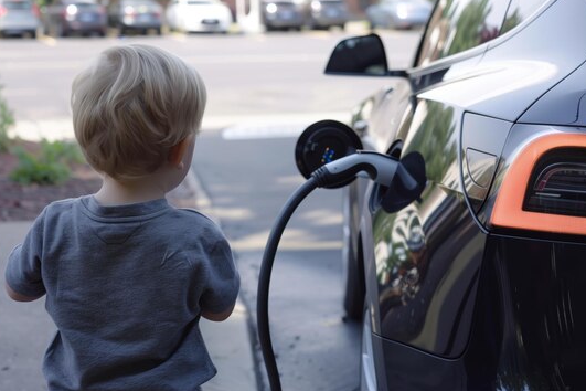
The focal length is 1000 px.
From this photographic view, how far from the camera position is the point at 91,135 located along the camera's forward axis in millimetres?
2010

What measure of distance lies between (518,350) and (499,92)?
0.63 m

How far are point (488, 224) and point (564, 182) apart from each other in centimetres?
18

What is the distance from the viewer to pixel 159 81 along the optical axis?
6.50ft

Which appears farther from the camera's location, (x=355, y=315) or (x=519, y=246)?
(x=355, y=315)

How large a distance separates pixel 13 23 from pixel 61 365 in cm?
3362

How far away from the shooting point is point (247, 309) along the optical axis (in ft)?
17.8

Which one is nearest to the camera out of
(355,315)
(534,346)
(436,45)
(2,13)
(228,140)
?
(534,346)

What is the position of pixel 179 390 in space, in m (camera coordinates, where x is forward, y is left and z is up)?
(2.09, 0.24, -0.41)

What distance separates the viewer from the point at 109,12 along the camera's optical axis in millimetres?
40283

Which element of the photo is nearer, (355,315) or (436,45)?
(436,45)

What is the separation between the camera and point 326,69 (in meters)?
4.36

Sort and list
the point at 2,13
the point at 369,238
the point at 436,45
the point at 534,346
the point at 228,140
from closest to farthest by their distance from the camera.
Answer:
the point at 534,346, the point at 369,238, the point at 436,45, the point at 228,140, the point at 2,13

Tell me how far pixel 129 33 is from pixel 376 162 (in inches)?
1444

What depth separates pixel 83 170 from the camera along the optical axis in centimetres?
935

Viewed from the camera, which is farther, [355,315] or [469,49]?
[355,315]

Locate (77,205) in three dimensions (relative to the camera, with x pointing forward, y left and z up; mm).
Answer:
(2119, 455, -22)

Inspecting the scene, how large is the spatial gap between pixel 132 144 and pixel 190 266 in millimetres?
280

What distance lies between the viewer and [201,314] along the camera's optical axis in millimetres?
2177

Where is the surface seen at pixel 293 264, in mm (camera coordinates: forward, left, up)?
(6471, 0, -445)

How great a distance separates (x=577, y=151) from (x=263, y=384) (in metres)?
2.64

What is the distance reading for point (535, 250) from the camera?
205cm

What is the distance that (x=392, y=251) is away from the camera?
8.68 feet
